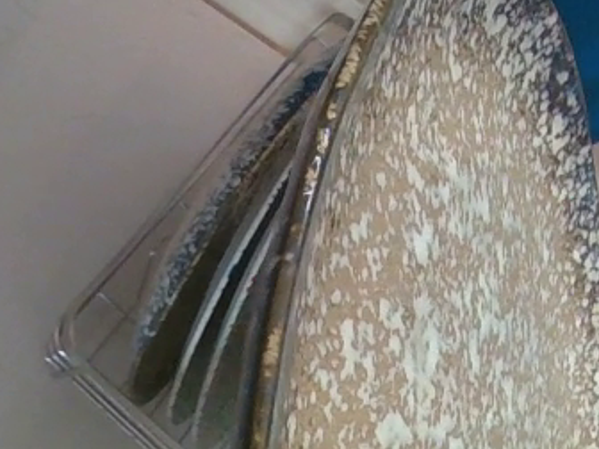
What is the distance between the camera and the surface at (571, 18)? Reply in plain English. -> Roughly 653 mm.
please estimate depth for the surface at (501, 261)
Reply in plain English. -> The depth is 203 mm.
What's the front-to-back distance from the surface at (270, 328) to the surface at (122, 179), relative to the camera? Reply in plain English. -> Around 489 mm deeper.
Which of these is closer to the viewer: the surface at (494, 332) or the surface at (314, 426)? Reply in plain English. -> The surface at (314, 426) is nearer.
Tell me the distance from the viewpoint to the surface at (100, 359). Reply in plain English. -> Around 493 mm.
